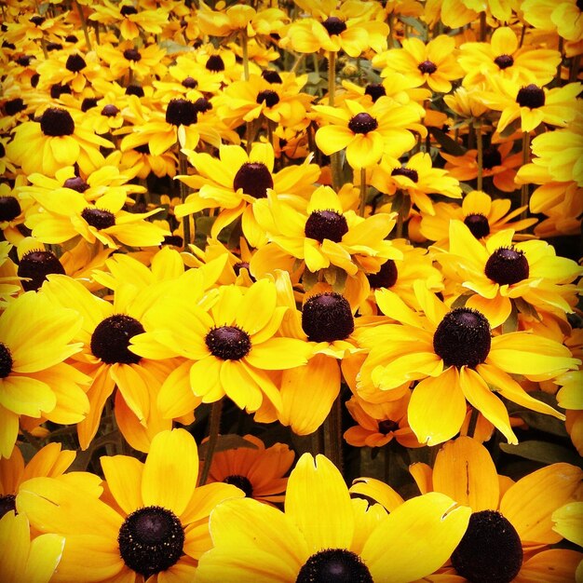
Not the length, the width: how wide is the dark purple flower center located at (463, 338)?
0.020 meters.
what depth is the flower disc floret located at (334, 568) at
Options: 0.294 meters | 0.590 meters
0.294 meters
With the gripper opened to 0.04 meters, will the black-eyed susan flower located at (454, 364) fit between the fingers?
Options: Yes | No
No
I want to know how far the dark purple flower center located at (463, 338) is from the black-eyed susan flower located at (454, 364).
0.010 meters.
